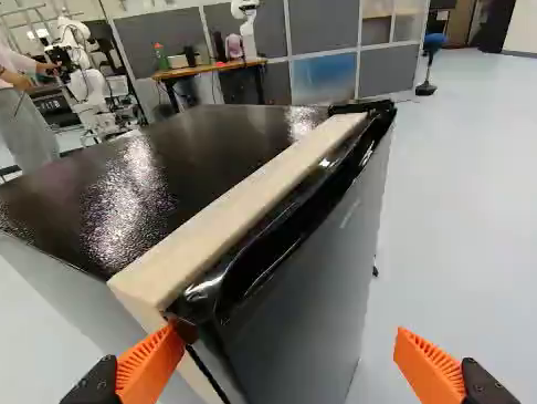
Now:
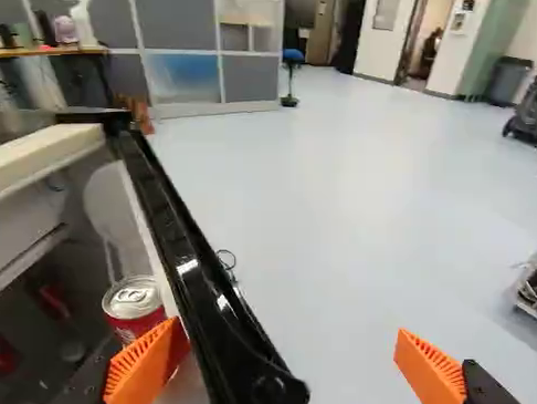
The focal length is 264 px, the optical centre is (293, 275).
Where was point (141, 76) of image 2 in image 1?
[288, 81]
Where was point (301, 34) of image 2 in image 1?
[438, 17]
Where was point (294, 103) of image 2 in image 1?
[431, 91]
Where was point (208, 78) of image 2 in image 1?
[345, 75]
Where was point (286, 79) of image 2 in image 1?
[425, 66]
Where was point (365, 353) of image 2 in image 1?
[535, 371]
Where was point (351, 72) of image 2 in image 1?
[501, 50]
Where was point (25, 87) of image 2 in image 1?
[201, 100]
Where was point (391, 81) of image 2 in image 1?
out of view
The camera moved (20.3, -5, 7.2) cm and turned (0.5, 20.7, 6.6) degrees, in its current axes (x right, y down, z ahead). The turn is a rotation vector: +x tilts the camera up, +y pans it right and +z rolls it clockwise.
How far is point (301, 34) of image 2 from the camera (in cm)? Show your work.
In image 1: (438, 17)
Lens distortion: too large to triangulate
Depth: about 606.5 cm
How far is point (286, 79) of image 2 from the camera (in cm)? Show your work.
In image 1: (425, 66)
Lens distortion: small
Without the rotation = (425, 66) rotated by (-0.5, -20.7, -6.6) degrees = (298, 80)
Disparity in x = 298 - 286 = 12 px
Pixels from centre = 298 - 293 = 5 px
Depth = (focal length * move right - pixels from centre * move ahead) / disparity = (264 * 20.3 - 5 * 7.2) / 12 = (5359.2 - 36) / 12 = 5323.2 / 12 = 443.6 cm
